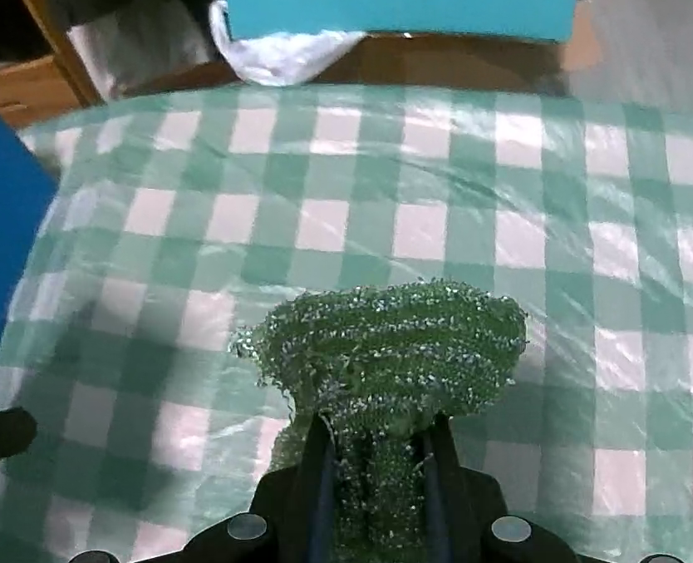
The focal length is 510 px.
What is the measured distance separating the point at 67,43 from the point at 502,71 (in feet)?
2.42

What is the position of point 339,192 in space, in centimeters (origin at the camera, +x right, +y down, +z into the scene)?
(-0.5, -5.6, 32.2)

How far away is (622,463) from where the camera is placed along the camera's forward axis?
22.8cm

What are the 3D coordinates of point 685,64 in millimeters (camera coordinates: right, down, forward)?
(698, -467, 834)

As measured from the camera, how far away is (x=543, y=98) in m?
0.31

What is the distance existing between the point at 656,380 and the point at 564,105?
18.7 cm

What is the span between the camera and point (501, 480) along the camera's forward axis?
23.7cm

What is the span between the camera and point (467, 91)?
32.3 centimetres

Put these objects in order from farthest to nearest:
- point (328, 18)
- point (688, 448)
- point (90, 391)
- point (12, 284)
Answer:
point (328, 18), point (12, 284), point (90, 391), point (688, 448)

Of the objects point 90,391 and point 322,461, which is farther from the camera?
point 90,391

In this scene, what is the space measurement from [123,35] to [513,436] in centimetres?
79.9

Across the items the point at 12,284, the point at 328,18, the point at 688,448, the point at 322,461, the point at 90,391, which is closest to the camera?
the point at 322,461

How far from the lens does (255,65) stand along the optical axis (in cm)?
49.2

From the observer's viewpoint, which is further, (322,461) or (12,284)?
(12,284)

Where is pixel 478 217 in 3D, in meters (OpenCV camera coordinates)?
(0.079, -0.039, 0.302)

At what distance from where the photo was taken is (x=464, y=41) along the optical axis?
47.3 cm

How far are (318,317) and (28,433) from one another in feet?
0.44

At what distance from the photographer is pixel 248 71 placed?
49.9 cm

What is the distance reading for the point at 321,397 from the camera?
4.91 inches

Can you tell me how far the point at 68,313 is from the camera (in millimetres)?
296

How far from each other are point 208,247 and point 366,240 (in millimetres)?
100

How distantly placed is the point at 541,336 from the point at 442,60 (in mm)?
353
